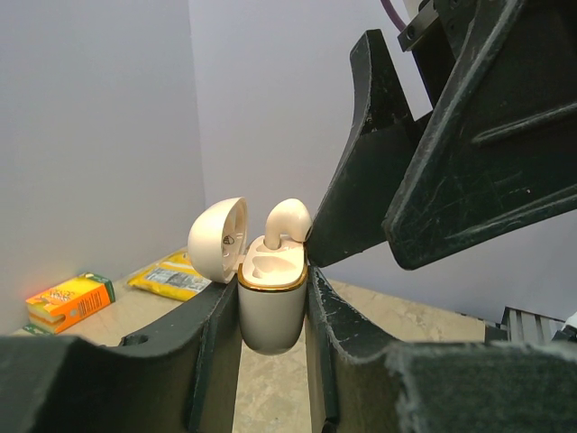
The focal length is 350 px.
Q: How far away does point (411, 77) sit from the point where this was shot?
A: By my estimate, point (411, 77) is 61.7 centimetres from the camera.
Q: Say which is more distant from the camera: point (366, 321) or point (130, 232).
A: Of point (366, 321) and point (130, 232), the more remote from the camera is point (130, 232).
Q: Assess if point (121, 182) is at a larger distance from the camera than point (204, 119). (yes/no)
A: No.
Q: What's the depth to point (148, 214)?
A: The camera depth at point (148, 214) is 79.4 centimetres.
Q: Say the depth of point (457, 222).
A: Looking through the camera, point (457, 222) is about 8.5 centimetres away.
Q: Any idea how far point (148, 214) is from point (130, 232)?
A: As the crow flies, point (148, 214) to point (130, 232) is 5.9 centimetres.
